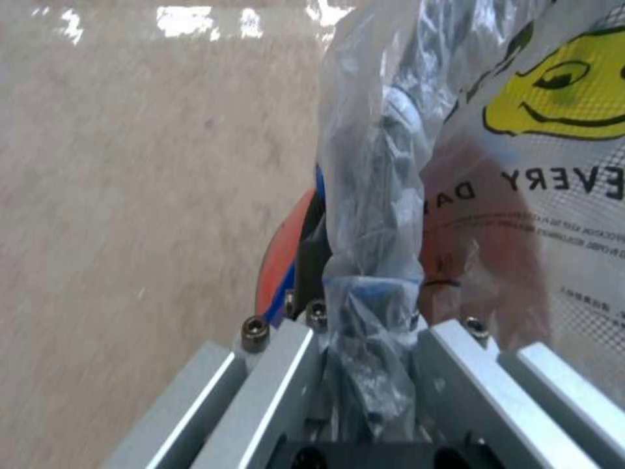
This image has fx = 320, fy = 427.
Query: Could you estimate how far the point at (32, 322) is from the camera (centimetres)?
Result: 34.9 cm
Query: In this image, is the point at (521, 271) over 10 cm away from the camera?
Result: Yes
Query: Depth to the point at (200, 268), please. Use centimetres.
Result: 42.5 cm
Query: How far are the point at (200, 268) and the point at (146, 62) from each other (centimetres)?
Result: 23.7 cm
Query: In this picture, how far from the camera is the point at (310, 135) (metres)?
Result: 0.525 m
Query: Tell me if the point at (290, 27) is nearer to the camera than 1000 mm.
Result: Yes
